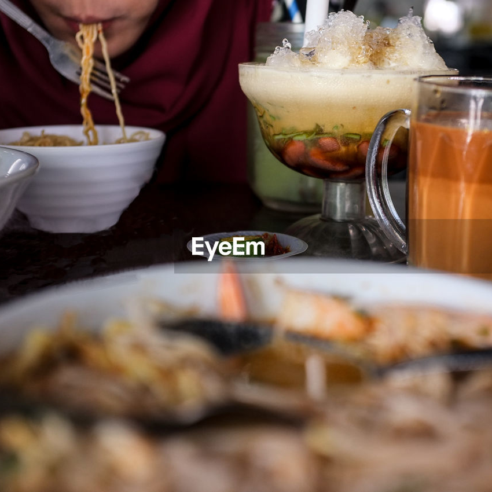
Camera distance of the white ceramic bowl at column 81, row 176? (Unit: cm) Return JSON.
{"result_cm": 62.8}
What's the depth of the shaved ice dessert at column 338, row 93 in this frame? (Unit: cm) Return JSON.
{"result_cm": 59.6}
Can you tell me which is farther away, the glass of milk tea at column 481, row 176 or the white plate at column 241, row 233? Return JSON.
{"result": "white plate"}
